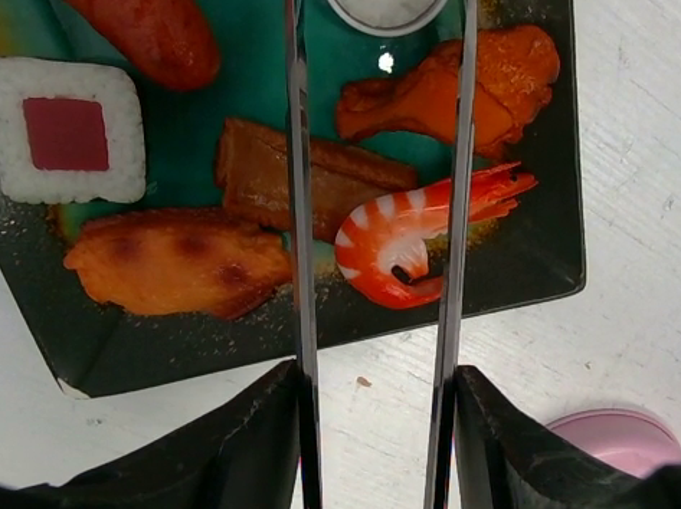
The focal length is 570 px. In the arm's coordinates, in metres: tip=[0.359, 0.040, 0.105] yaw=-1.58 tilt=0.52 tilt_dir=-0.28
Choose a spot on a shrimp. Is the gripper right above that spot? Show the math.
Shrimp: pixel (382, 236)
Going straight down, the gripper lands at: (358, 294)
Gap right in the image ~ 0.009 m
Gap up in the image ~ 0.023 m
Image right, in the arm's axes = (cos(yaw), sin(yaw)) = (cos(-1.58), sin(-1.58)) = (-0.009, -1.000)
Image up, in the arm's axes = (-sin(yaw), cos(yaw)) = (1.000, -0.009)
Move = gap right * image right + gap up * image up = 0.009 * (-0.009, -1.000) + 0.023 * (1.000, -0.009) = (0.023, -0.009) m
Goal = tip + move = (0.359, 0.040) + (0.023, -0.009) = (0.382, 0.031) m
Distance to move = sqrt(0.023**2 + (-0.009)**2) = 0.025 m
Lined up (within 0.02 m)? 0.025 >= 0.02, so no
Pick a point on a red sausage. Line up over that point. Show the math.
Red sausage: pixel (138, 5)
Going straight down, the gripper lands at: (358, 294)
Gap right in the image ~ -0.060 m
Gap up in the image ~ 0.092 m
Image right, in the arm's axes = (cos(yaw), sin(yaw)) = (cos(-1.58), sin(-1.58)) = (-0.009, -1.000)
Image up, in the arm's axes = (-sin(yaw), cos(yaw)) = (1.000, -0.009)
Move = gap right * image right + gap up * image up = -0.060 * (-0.009, -1.000) + 0.092 * (1.000, -0.009) = (0.093, 0.059) m
Goal = tip + move = (0.359, 0.040) + (0.093, 0.059) = (0.452, 0.099) m
Distance to move = sqrt(0.093**2 + 0.059**2) = 0.110 m
Lined up before moving (within 0.02 m)? 0.110 >= 0.02, so no
